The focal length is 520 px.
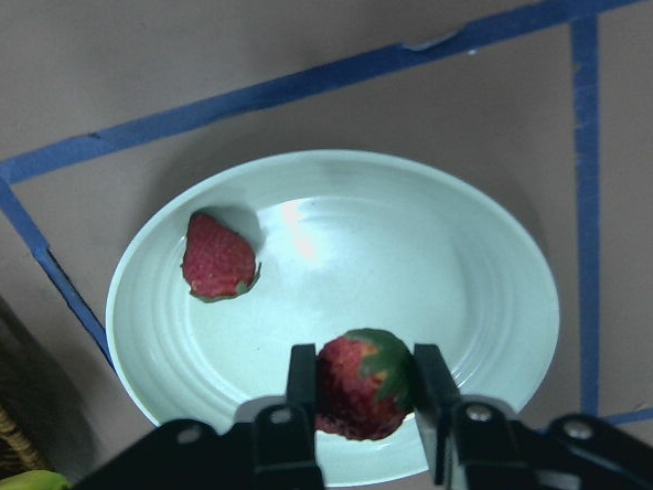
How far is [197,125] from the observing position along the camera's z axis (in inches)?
7.80

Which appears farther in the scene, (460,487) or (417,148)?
(417,148)

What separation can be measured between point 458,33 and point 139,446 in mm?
163

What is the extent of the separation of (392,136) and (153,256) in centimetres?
10.7

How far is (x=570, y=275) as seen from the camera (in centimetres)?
24.0

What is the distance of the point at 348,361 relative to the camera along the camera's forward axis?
0.478ft

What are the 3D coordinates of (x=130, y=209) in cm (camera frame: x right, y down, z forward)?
(-8.2, -1.5, 21.7)

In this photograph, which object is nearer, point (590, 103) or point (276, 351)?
point (590, 103)

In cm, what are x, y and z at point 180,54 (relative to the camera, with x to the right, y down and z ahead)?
(-5.2, -6.8, 18.4)

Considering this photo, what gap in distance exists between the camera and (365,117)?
0.648 feet

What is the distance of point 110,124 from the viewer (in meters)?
0.20

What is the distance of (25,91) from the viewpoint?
7.51 inches

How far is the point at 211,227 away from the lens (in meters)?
0.20

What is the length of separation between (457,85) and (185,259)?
123 mm

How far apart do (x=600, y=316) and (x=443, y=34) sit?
0.532 ft

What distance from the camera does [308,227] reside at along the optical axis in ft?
0.71

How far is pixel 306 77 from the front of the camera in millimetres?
189

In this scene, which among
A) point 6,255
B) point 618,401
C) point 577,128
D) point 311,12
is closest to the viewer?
point 311,12

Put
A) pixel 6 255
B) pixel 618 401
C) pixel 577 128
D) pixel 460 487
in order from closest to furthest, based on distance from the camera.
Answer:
pixel 460 487
pixel 577 128
pixel 6 255
pixel 618 401

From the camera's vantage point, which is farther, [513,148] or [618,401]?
[618,401]

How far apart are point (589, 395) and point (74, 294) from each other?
27.6 cm

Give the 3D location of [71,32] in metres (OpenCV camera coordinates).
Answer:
(-0.089, -0.074, 0.180)

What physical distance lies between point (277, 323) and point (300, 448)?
147mm
